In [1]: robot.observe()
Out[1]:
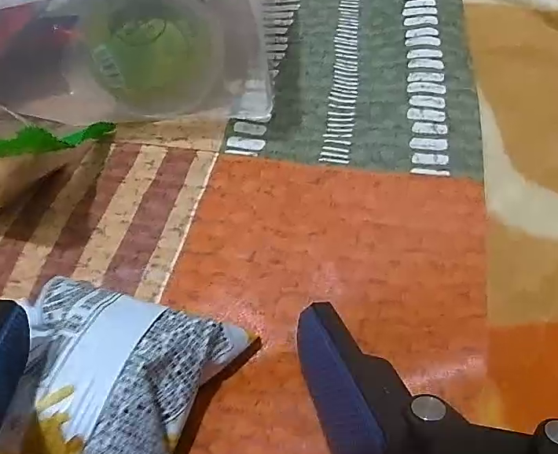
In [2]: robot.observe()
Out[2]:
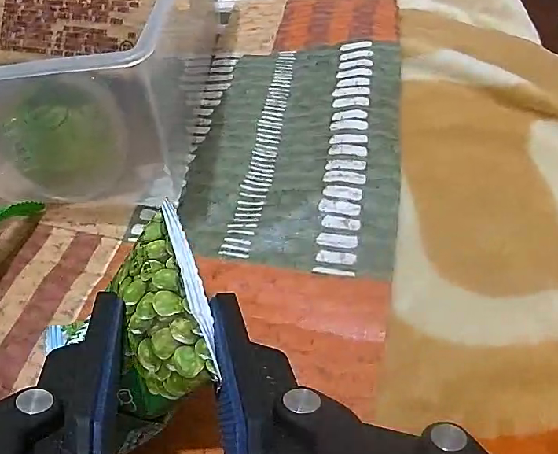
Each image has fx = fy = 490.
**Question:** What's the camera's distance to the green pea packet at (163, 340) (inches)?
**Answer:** 4.1 inches

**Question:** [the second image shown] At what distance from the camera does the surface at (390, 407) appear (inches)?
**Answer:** 5.4 inches

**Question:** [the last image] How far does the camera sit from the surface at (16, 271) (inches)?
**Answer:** 6.6 inches

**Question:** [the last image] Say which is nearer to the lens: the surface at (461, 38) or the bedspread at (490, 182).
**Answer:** the bedspread at (490, 182)

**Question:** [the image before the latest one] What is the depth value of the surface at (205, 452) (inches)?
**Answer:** 4.7 inches

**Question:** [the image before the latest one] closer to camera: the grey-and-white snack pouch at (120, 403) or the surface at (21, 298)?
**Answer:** the grey-and-white snack pouch at (120, 403)

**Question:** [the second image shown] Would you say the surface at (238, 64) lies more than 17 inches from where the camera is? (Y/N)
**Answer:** N

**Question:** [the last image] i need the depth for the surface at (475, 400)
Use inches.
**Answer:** 5.3 inches

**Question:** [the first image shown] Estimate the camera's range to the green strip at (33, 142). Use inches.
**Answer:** 5.4 inches

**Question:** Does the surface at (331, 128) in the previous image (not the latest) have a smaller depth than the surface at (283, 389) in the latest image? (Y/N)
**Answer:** N

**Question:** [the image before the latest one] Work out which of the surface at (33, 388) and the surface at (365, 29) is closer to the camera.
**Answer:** the surface at (33, 388)

